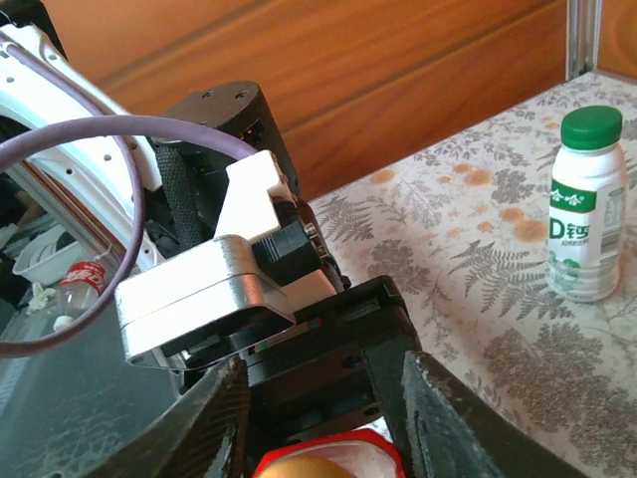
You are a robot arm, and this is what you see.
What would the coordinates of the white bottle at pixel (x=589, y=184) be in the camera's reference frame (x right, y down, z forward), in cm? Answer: [22.2, -4.8, 31.5]
